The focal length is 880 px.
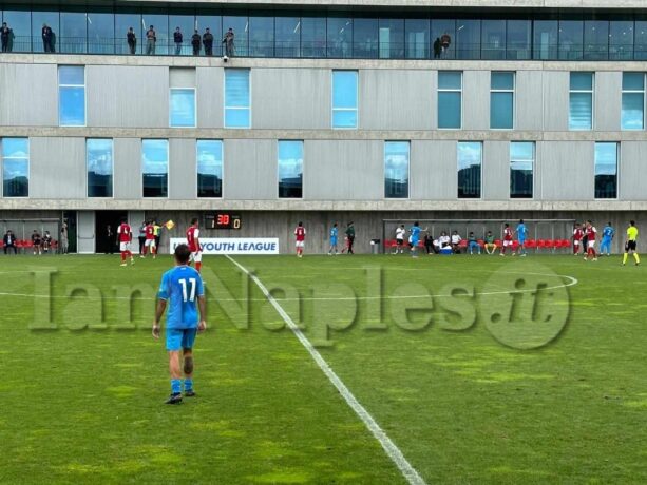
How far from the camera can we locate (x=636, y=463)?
794cm

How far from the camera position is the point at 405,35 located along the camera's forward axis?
5812 cm

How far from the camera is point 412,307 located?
21.0m

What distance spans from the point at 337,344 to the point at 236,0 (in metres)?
44.0

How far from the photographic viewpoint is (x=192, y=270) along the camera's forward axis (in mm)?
10586

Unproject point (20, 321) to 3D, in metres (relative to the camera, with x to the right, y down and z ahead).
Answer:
(-6.36, 1.65, 18.56)

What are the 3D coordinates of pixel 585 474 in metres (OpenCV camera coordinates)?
(2.25, 2.00, 7.59)

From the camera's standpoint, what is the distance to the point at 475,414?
32.2ft

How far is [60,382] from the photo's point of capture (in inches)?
464

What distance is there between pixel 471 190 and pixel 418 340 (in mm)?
43516

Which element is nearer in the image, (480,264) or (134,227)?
(480,264)

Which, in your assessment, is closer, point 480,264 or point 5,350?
point 5,350

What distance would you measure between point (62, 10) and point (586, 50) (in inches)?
1341

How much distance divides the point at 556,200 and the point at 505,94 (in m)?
7.81

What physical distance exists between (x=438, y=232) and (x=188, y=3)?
2179 centimetres

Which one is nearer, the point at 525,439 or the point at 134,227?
the point at 525,439

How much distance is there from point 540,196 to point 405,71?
1213 centimetres

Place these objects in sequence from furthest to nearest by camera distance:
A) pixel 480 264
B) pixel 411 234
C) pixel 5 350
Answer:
pixel 411 234
pixel 480 264
pixel 5 350

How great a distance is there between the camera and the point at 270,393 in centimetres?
1097

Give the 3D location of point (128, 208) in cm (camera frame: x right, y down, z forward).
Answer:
(-1230, -216, 5572)

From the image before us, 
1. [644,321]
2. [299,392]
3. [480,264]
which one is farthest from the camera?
[480,264]

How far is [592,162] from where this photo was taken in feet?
192

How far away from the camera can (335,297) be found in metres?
23.5
